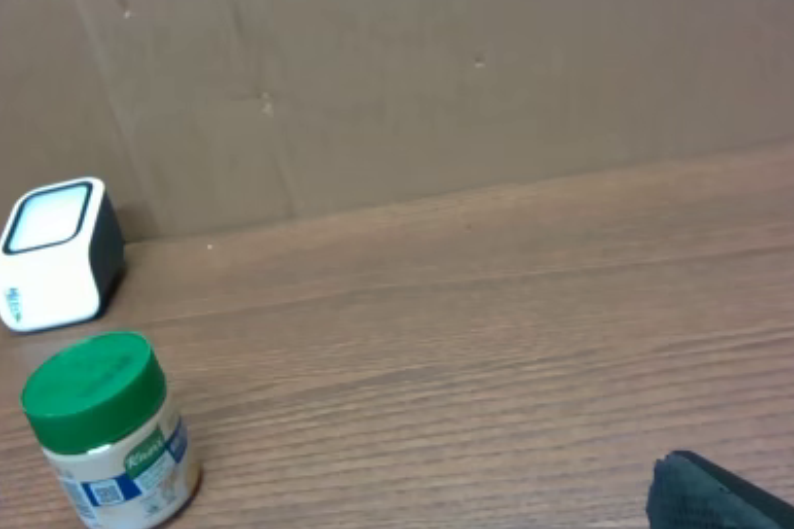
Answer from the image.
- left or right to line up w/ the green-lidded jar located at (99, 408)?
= left
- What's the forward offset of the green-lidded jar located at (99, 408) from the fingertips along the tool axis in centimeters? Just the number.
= 17.1
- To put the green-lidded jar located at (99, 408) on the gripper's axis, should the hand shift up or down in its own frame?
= down
